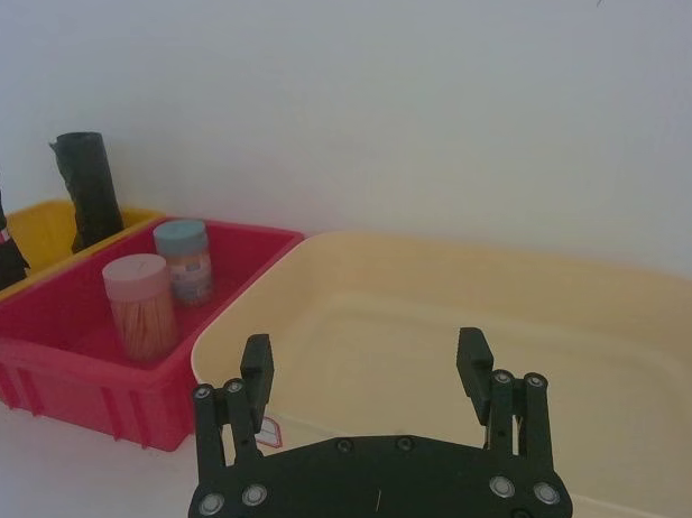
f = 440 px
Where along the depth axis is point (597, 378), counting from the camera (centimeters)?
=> 32.9
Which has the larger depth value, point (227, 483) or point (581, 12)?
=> point (581, 12)
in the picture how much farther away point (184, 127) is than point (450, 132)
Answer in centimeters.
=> 8.2
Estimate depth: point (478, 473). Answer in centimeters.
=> 10.6
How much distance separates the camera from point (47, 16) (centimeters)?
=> 46.5
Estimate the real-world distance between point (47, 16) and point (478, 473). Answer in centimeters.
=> 58.7
